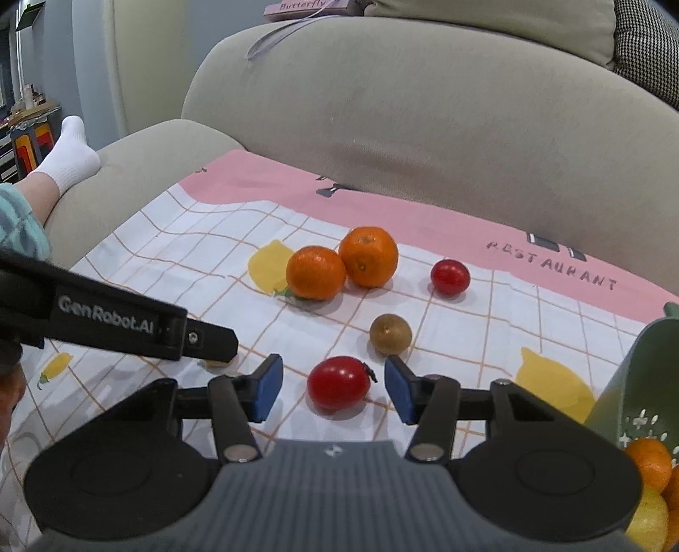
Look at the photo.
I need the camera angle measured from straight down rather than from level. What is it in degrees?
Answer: 51
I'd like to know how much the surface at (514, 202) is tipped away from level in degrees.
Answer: 71
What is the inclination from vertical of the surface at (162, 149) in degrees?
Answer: 72
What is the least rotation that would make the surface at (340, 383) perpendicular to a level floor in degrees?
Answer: 58
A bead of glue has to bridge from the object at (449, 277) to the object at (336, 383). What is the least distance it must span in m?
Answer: 0.103
